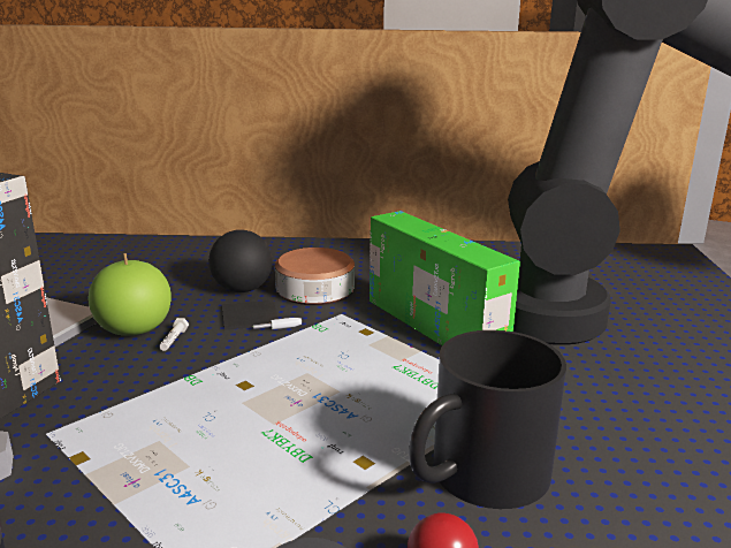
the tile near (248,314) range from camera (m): 0.715
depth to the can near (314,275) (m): 0.731
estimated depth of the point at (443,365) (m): 0.457
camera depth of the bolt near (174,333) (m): 0.664
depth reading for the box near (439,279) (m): 0.648
